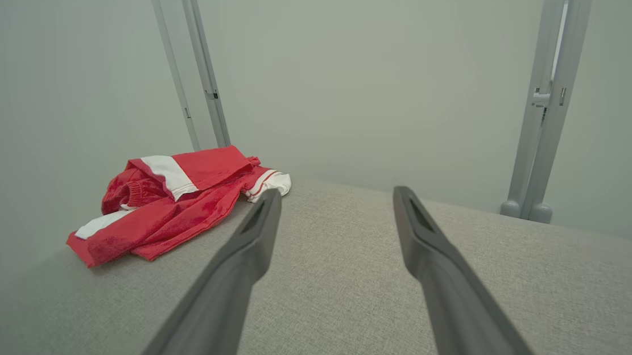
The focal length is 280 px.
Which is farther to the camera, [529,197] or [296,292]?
[529,197]

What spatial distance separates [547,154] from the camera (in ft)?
1.93

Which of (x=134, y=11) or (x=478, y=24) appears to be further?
(x=134, y=11)

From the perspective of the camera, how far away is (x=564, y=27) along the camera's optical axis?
0.49 m

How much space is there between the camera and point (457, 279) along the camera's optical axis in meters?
0.07

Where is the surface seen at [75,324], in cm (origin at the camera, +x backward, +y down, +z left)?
(-30.3, 16.1, 26.2)

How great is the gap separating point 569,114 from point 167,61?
3.628ft

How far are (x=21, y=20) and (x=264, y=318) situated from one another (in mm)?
840

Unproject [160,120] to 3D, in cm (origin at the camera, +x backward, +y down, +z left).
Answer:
(-92.1, -18.8, 50.8)

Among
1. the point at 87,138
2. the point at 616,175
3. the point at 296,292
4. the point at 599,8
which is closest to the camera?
the point at 296,292

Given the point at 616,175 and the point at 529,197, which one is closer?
the point at 616,175

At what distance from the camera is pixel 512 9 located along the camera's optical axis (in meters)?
0.52

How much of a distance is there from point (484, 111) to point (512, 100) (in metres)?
0.06

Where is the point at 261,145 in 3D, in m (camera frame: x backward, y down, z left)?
(-1.053, -0.119, 0.200)

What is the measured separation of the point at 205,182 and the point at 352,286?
1.001ft

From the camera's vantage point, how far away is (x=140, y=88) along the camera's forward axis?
0.85 m

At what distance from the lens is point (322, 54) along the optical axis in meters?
0.78

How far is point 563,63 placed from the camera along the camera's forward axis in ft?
1.68

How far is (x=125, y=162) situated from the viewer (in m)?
0.84

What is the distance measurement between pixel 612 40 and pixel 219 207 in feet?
2.47

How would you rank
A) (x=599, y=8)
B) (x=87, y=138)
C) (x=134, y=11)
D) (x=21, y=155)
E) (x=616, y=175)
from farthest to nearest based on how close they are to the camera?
1. (x=134, y=11)
2. (x=87, y=138)
3. (x=21, y=155)
4. (x=616, y=175)
5. (x=599, y=8)

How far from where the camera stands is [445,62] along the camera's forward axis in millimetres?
620

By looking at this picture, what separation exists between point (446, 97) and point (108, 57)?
899 mm
